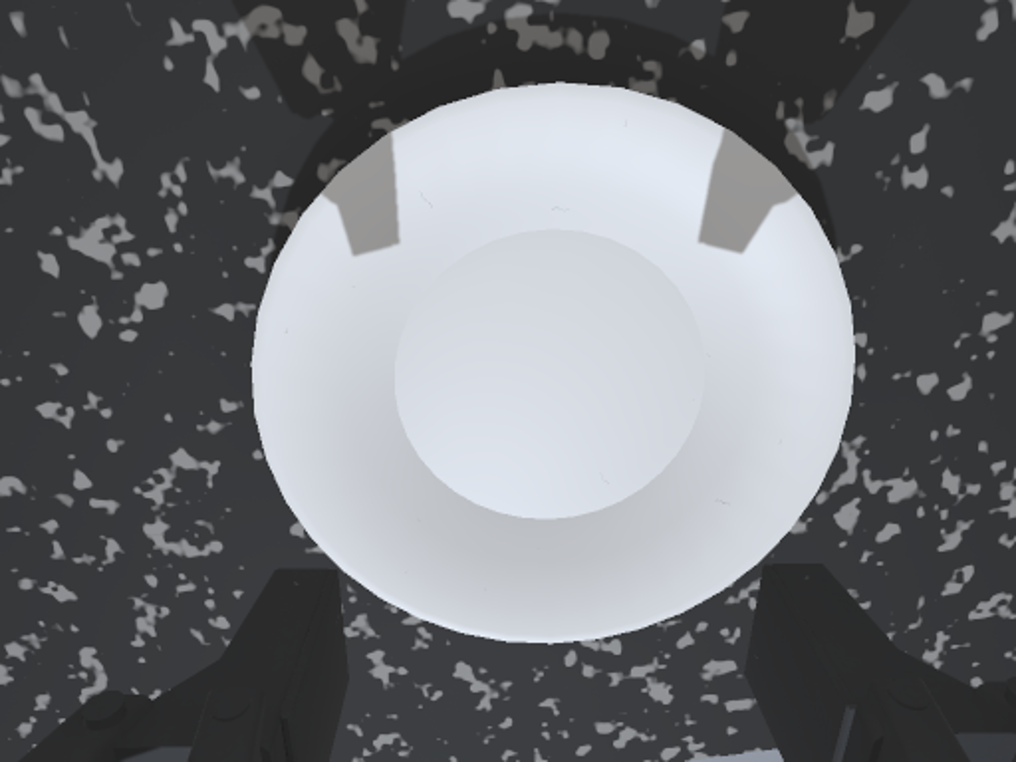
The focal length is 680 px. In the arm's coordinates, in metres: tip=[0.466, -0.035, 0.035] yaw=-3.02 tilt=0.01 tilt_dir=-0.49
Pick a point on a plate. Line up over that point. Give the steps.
Plate: pixel (552, 364)
Spot straight below the gripper: (527, 416)
Error right in the picture ≈ 0.007 m
Error up in the picture ≈ 0.015 m
Picture right, in the arm's axes = (cos(yaw), sin(yaw)) = (cos(-3.02), sin(-3.02)) = (-0.993, -0.121)
Picture up, in the arm's axes = (-sin(yaw), cos(yaw)) = (0.121, -0.993)
Move = error right × picture right + error up × picture up = 0.007 × (-0.993, -0.121) + 0.015 × (0.121, -0.993) = (-0.005, -0.016) m
Target = tip + move = (0.466, -0.035) + (-0.005, -0.016) = (0.461, -0.051) m
Length of the move = √((-0.005)² + (-0.016)²) = 0.017 m
Lined up before moving (within 0.02 m)? 0.017 < 0.02, so yes
